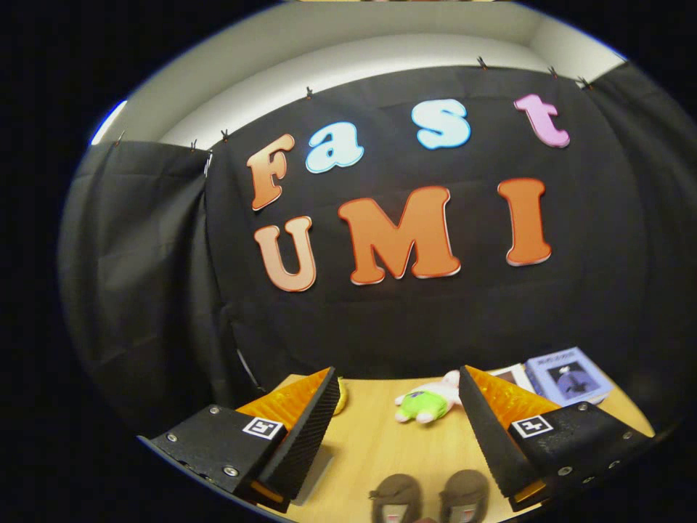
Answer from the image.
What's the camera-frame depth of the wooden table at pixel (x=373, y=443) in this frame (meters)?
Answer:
0.423 m
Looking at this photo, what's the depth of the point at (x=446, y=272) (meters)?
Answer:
0.683 m
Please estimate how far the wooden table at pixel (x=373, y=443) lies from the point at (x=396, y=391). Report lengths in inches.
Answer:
9.4 in
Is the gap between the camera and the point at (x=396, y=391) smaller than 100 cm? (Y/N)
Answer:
Y
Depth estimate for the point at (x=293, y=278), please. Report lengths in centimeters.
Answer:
93.0 cm
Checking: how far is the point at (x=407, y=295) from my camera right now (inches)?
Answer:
29.3 in
